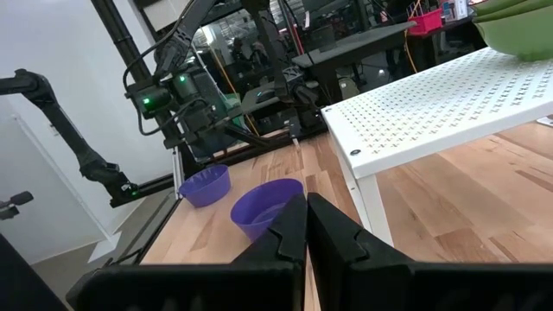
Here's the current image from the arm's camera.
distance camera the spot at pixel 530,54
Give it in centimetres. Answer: The spot at pixel 530,54 sits about 28.3 centimetres away.
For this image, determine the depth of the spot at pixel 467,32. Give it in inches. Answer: Its depth is about 93.8 inches.
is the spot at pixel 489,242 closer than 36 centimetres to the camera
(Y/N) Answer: Y.
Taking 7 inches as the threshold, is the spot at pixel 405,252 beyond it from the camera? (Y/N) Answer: Y.
